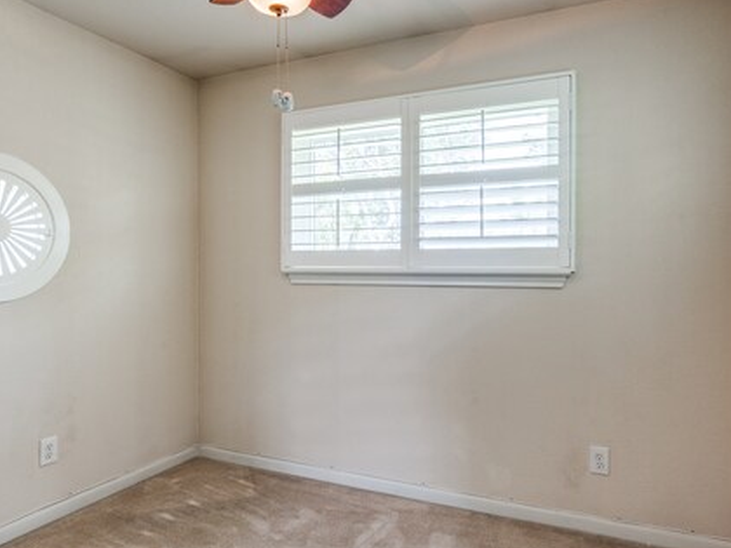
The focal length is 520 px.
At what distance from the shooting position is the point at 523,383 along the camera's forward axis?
96.9 inches

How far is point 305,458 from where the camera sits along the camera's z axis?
9.82 ft

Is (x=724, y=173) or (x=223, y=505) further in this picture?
(x=223, y=505)

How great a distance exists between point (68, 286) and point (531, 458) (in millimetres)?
2411

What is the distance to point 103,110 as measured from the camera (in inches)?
110

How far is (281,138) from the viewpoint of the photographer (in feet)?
10.1

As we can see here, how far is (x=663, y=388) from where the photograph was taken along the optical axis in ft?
7.27

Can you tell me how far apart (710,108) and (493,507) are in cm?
202

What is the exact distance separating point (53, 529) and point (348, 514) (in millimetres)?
1372

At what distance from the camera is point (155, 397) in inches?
120

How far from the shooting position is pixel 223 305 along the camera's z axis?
3.26 meters

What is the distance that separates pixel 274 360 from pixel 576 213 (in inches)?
72.8

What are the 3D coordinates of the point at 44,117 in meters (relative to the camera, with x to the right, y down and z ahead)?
(-1.51, -0.73, 2.51)

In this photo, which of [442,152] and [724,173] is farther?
[442,152]

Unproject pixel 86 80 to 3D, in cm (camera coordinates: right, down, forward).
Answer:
(-141, -97, 270)

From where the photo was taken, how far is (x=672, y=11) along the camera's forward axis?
2229 millimetres

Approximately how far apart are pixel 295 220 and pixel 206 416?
141cm

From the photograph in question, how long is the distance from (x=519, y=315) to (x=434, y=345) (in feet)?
1.50

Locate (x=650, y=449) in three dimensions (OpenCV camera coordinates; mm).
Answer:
(1249, 773, 2234)

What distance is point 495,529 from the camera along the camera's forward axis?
2.35 metres
